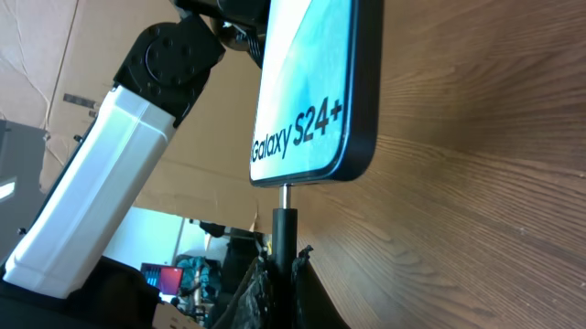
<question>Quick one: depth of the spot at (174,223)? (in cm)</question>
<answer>Estimated at 345.1 cm.</answer>
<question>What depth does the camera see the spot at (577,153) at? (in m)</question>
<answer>Maybe 0.277 m.</answer>
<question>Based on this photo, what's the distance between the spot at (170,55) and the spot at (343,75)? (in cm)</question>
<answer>I get 20.7 cm.</answer>
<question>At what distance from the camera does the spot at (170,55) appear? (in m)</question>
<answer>Depth: 0.228 m.</answer>
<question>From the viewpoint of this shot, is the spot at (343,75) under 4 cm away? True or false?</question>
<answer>False.</answer>
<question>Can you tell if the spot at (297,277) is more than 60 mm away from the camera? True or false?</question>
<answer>True.</answer>
